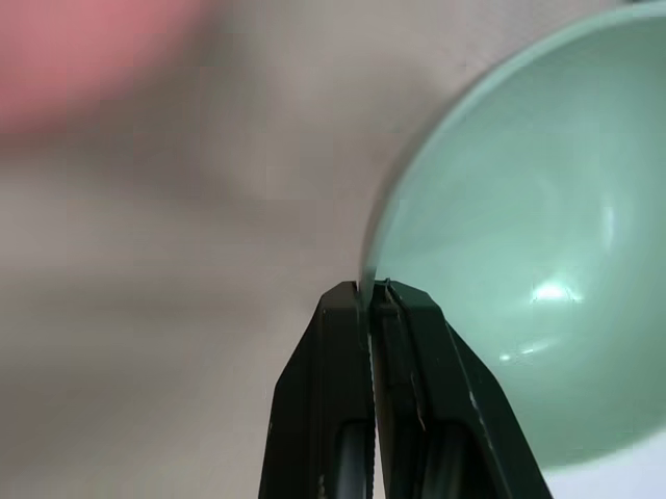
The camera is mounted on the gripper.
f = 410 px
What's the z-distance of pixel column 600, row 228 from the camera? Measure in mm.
Maybe 133 millimetres.
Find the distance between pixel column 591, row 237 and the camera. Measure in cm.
About 13.4 centimetres.
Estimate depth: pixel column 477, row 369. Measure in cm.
6.7 centimetres or so.
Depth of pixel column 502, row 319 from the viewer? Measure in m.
0.137 metres or so.
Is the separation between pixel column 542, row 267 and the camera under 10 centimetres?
Nope
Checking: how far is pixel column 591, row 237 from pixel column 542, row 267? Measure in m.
It's about 0.018 metres.
